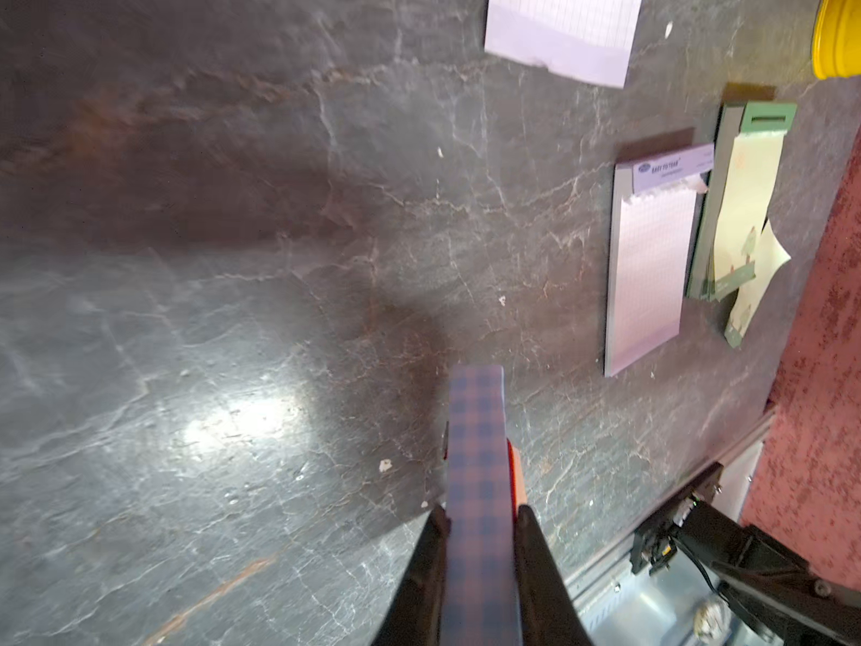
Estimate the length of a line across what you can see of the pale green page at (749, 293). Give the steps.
Physical span ≈ 12.1 cm
Edge pixels: (726, 337), (778, 241)
Span in the image = √((778 − 726)² + (337 − 241)²) = 109 px
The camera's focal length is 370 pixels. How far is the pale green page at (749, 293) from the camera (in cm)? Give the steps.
Distance from the camera = focal length × physical span ÷ span in the image = 370 × 12.1 ÷ 109 = 41.1 cm
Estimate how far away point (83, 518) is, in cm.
12.6
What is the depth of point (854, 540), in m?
0.59
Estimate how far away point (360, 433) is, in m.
0.18
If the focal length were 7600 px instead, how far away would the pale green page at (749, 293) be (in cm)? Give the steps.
Distance from the camera = focal length × physical span ÷ span in the image = 7600 × 12.1 ÷ 109 = 843.7 cm
